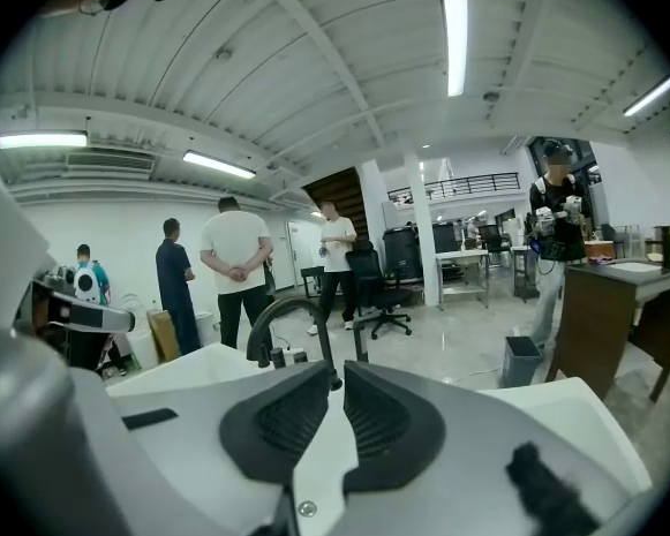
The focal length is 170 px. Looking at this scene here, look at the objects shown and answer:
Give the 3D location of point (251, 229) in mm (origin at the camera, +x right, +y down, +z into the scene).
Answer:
(-685, -319, 1345)

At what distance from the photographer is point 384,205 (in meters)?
4.297

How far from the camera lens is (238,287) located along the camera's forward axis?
1254 millimetres

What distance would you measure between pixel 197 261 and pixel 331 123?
3.361m

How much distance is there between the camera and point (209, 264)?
1146 millimetres

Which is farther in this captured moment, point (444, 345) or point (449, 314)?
point (449, 314)

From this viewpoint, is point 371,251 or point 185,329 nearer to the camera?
point 185,329

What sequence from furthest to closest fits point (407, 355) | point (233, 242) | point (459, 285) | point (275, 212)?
point (275, 212), point (459, 285), point (407, 355), point (233, 242)

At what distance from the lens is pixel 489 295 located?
235.1 centimetres

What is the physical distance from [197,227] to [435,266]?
436.3cm

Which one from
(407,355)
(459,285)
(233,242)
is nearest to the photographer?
(233,242)

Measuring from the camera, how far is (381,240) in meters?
3.675

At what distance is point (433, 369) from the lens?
45.33 inches

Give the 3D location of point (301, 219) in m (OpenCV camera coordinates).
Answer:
(-1.135, -1.657, 5.767)

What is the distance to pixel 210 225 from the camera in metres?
1.191

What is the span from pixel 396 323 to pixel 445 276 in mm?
1692

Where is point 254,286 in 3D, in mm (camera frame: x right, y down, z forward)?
(-656, 147, 1330)

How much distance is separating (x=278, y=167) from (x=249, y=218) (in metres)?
1.719

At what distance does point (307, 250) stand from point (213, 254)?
186.39 inches

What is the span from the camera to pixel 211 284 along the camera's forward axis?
10.126 feet

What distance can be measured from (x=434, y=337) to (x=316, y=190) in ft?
12.672

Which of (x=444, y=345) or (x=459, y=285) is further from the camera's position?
(x=459, y=285)

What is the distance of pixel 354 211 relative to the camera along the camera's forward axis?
4247mm
